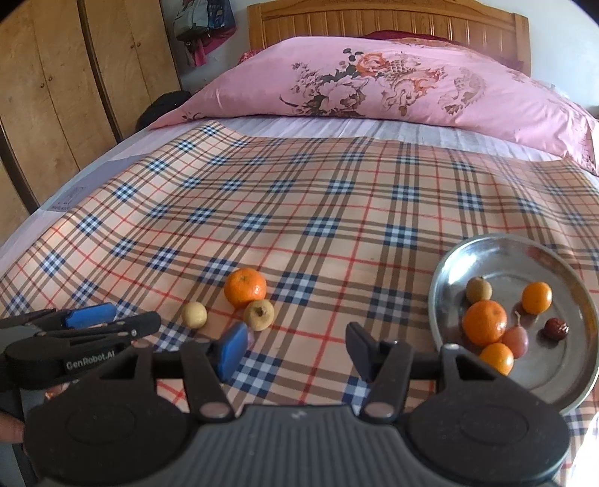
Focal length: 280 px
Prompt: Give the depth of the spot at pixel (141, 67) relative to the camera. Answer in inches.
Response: about 58.2 in

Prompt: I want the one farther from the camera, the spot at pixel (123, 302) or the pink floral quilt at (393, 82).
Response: the pink floral quilt at (393, 82)

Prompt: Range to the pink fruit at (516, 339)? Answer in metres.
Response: about 0.180 m

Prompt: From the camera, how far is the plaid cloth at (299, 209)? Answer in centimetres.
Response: about 39.3 cm

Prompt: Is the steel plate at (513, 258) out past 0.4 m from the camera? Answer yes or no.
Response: no

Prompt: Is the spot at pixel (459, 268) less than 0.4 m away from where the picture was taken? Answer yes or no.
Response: yes

